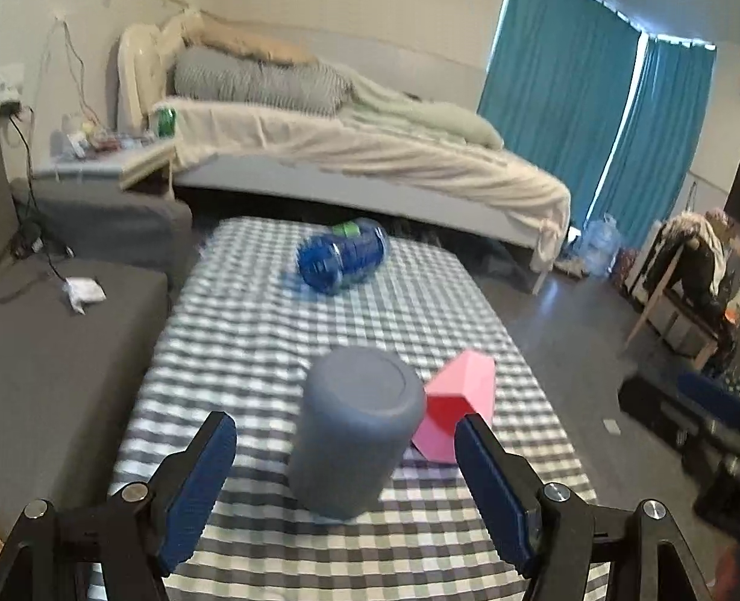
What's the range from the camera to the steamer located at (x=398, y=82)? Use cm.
no steamer in this image
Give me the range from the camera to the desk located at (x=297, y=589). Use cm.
16.1 centimetres
